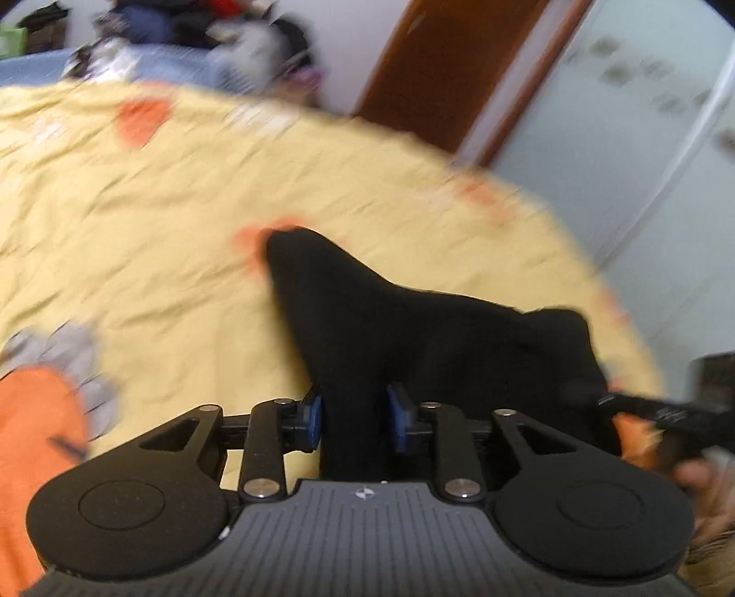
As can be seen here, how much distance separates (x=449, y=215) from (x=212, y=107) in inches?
16.11

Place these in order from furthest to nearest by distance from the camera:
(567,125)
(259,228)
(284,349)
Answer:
(567,125)
(259,228)
(284,349)

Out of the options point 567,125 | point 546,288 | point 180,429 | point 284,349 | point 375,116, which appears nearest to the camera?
point 180,429

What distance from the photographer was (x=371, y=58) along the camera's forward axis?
1.825 m

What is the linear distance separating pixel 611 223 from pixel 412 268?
874mm

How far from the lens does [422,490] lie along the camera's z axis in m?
0.061

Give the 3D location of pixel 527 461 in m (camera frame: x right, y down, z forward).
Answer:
(0.036, 0.034, 0.065)

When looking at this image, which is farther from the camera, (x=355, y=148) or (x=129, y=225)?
(x=355, y=148)

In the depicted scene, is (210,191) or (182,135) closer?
(210,191)

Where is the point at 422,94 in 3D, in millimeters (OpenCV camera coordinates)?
(414, -1502, 2036)

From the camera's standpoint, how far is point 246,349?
213 mm

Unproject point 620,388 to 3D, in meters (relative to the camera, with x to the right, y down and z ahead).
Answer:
(0.371, 0.113, 0.383)

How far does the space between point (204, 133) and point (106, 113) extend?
169mm

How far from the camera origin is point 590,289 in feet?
1.781

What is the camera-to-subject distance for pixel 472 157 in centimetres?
228.2

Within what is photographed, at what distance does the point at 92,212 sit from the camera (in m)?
0.222

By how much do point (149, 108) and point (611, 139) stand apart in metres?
1.245

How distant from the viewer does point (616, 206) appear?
803mm

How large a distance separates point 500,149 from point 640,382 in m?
1.250

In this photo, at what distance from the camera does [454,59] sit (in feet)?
6.040

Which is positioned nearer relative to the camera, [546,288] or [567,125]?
[546,288]

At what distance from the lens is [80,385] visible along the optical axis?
0.476ft

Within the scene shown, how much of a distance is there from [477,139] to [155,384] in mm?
2623
